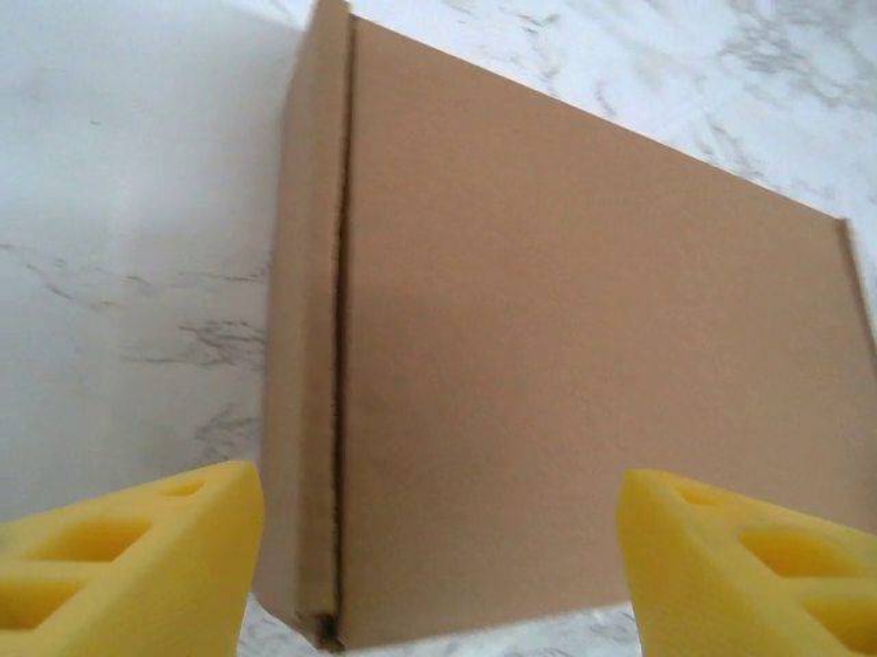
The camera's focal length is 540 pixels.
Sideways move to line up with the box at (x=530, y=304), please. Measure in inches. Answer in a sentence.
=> The arm's lateral step to align the jaws with the box is 1.0 inches right.
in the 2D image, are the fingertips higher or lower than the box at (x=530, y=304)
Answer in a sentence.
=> In the 2D image, the fingertips appear lower than the box at (x=530, y=304).
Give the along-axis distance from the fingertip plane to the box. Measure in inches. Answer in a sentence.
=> The along-axis distance from the fingertips to the box works out to 2.9 inches.
